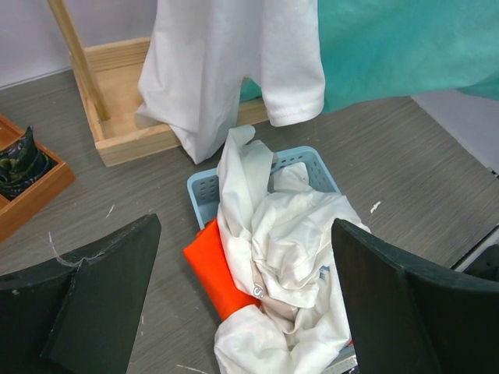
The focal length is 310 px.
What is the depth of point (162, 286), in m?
0.437
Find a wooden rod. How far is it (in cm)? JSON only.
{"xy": [82, 68], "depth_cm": 44.2}
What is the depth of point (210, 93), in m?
0.393
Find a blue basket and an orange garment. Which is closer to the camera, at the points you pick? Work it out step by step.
Blue basket: pixel (201, 183), depth ≈ 44.1 cm
Orange garment: pixel (205, 255), depth ≈ 35.6 cm
Comparison: 35.6 < 44.1
Closer: orange garment
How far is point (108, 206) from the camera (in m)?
0.484
